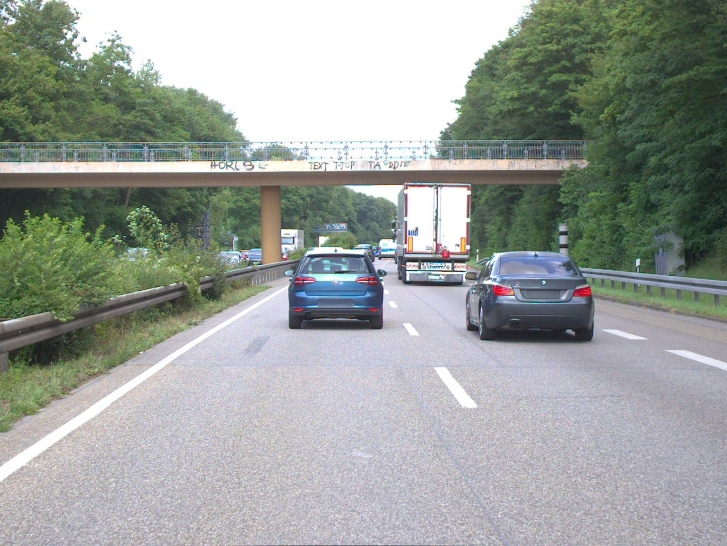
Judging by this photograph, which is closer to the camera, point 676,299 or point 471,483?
point 471,483

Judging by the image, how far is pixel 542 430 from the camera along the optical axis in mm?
13171

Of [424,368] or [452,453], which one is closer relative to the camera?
[452,453]

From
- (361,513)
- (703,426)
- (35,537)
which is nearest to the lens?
(35,537)

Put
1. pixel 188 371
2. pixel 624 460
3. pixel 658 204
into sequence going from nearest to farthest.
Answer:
pixel 624 460, pixel 188 371, pixel 658 204

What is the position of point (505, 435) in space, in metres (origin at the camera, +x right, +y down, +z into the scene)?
(1.16, 1.32, 12.75)

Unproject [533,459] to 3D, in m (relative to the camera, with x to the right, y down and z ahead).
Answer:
(1.23, 1.34, 11.29)

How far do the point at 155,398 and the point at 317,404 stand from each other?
5.57ft

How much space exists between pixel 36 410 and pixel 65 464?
3152 millimetres

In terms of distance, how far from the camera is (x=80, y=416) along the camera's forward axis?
13.8m

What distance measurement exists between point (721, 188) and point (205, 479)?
43215 millimetres

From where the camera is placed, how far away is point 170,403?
15.0m

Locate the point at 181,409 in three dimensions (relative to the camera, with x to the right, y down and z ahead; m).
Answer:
(-1.70, 1.26, 14.51)

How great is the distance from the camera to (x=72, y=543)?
310 inches

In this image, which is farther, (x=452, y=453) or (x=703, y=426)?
(x=703, y=426)

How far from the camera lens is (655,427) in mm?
13574

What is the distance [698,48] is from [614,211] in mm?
22518

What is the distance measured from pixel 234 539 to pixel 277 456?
3.16m

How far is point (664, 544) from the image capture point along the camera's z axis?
8135mm

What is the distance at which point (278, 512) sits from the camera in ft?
29.2

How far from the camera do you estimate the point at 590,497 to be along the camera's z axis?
9.64m

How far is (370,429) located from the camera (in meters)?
13.1

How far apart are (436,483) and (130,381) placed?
25.8 ft
